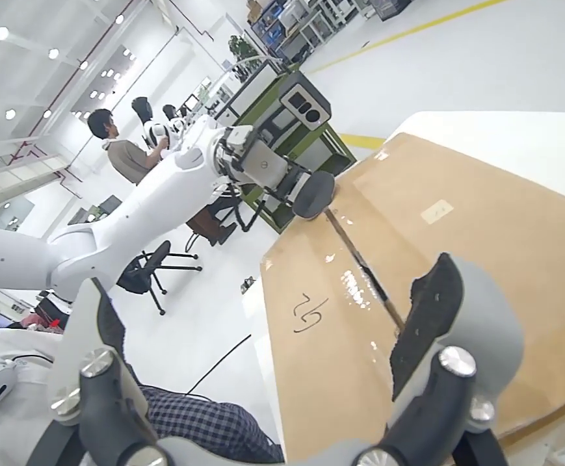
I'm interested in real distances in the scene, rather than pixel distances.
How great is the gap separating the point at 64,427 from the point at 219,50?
681.6 centimetres

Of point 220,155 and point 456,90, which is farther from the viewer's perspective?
point 456,90

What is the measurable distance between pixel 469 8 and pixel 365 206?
327.6cm

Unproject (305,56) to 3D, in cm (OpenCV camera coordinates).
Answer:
(36.2, -302.9, 554.8)

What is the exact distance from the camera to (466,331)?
76 mm

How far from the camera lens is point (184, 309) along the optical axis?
270.8cm

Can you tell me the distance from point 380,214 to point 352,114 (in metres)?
2.84

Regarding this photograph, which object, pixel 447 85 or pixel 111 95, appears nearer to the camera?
pixel 447 85

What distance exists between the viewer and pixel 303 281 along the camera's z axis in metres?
0.32

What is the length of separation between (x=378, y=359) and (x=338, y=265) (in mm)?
107

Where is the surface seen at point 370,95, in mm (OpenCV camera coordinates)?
(775, -1229, 2895)

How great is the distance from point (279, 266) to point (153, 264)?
111.74 inches

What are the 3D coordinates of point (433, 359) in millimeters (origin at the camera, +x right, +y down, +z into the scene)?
(37, 31, 73)

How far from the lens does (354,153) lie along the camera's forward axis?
2.36m

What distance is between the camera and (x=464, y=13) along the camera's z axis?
2619 mm

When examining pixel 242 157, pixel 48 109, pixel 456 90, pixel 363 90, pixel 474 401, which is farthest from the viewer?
pixel 48 109

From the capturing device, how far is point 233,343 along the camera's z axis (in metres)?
1.88

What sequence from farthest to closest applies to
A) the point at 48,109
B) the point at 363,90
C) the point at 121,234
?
the point at 48,109 → the point at 363,90 → the point at 121,234

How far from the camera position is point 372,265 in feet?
0.83

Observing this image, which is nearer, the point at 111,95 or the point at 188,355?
the point at 188,355

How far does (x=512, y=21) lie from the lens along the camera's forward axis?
1.99 metres

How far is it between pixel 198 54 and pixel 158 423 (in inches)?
255.33

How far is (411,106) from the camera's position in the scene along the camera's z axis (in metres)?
2.22
